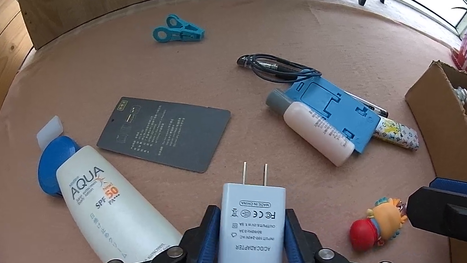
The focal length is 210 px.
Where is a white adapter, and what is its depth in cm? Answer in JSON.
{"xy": [252, 210], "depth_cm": 10.7}
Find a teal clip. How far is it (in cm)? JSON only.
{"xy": [178, 29], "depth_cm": 17.2}
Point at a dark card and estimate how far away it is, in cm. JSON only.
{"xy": [169, 133], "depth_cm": 14.2}
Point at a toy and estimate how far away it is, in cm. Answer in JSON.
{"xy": [382, 222], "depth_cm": 11.7}
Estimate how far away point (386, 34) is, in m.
0.248
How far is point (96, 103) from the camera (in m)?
0.148
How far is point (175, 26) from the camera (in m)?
0.183
